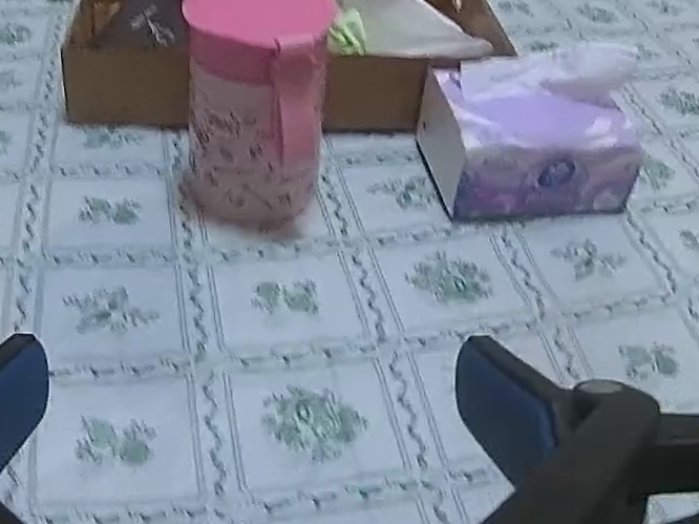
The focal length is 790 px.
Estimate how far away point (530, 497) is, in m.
0.069
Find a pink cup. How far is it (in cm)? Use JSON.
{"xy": [258, 29], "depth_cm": 43.4}
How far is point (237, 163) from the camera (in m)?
0.478
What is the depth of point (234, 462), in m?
0.359
